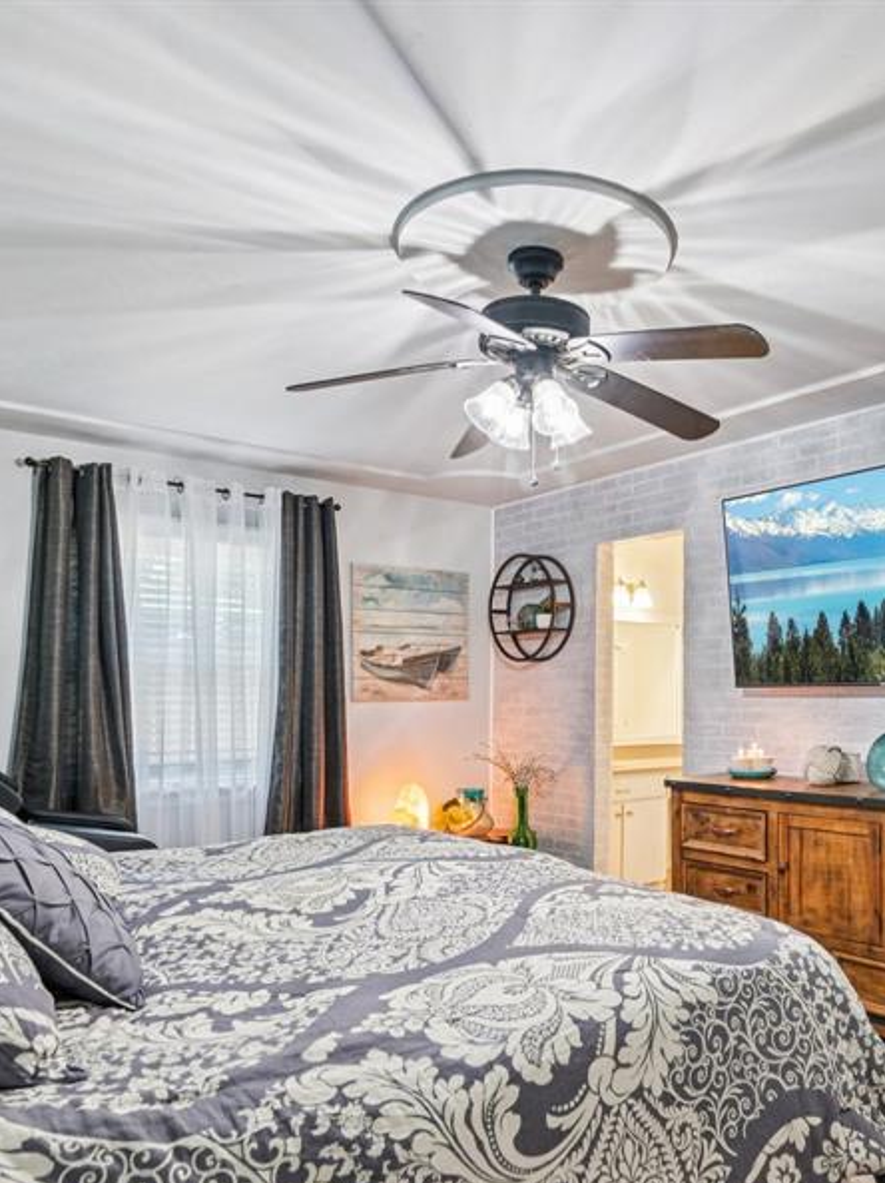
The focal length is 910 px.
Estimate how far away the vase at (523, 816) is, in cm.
460.0
